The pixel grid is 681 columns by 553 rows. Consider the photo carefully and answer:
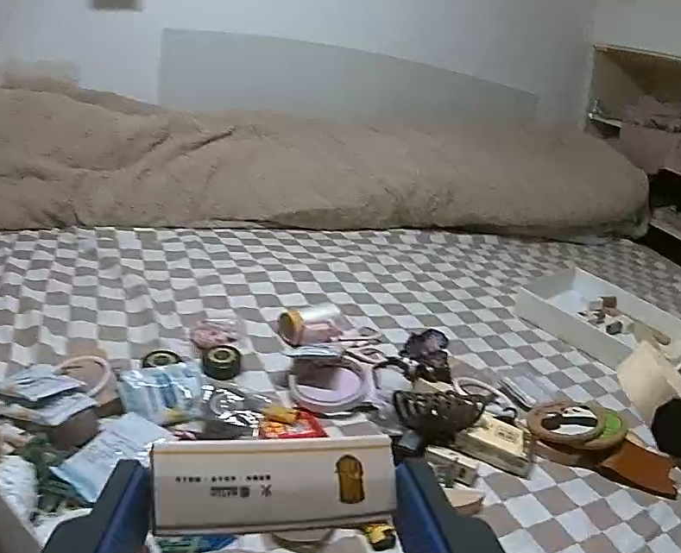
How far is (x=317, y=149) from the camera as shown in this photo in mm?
1172

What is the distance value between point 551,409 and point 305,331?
0.322 meters

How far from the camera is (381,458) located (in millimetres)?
115

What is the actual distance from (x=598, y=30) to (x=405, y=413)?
170.7cm

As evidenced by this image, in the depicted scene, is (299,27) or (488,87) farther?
(488,87)

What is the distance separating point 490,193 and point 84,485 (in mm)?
1100

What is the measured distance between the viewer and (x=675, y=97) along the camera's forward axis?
1514 mm

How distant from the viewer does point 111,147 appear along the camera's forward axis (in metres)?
0.980

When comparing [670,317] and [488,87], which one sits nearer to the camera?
[670,317]

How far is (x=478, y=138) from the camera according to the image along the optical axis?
4.455 ft

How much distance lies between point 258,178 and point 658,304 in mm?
955

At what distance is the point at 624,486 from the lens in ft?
1.643

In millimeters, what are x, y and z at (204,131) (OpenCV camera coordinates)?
(-289, -323, 1109)

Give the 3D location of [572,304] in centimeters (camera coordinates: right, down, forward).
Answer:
(46.5, 4.6, 99.0)

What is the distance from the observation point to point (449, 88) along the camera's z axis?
1.497m

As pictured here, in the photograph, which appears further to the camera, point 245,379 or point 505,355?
point 505,355

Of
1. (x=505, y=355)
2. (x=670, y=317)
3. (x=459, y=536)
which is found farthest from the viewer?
(x=670, y=317)

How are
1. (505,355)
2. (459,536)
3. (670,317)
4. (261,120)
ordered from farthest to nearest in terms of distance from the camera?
(261,120)
(670,317)
(505,355)
(459,536)

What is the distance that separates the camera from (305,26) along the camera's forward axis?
128.5 cm

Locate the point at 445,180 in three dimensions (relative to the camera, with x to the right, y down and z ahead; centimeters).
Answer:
(24.5, -22.2, 120.1)

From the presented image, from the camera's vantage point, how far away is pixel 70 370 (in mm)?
533

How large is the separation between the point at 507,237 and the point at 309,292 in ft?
2.204

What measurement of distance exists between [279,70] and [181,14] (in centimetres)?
29.1
